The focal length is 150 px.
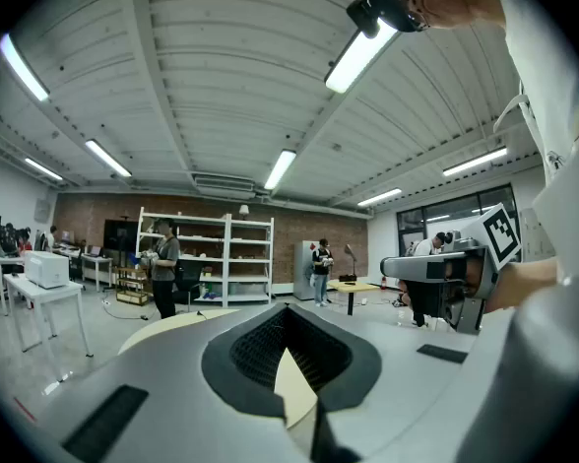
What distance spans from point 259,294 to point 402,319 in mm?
3155

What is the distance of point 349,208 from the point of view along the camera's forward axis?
5.012 m

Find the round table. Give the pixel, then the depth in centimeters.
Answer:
(163, 325), 63.1 centimeters

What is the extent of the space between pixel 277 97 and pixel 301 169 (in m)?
1.670

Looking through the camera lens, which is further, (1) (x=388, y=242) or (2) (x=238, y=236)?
(1) (x=388, y=242)

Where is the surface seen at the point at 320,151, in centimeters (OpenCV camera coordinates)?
(52.4, -134.2, 228.0)

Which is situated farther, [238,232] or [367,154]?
[238,232]

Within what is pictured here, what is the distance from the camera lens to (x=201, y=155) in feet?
7.459

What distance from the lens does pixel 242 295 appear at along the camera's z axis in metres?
3.332

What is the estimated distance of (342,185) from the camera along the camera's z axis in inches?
139.88

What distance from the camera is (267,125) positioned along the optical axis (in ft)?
5.725

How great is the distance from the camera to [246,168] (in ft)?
9.372

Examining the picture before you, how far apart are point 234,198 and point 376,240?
4979mm

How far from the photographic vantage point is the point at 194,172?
2446mm

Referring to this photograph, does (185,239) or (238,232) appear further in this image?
(238,232)

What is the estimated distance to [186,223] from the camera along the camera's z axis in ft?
10.200

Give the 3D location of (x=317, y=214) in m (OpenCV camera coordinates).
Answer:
(0.889, -0.547, 4.629)

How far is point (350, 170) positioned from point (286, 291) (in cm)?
343.3
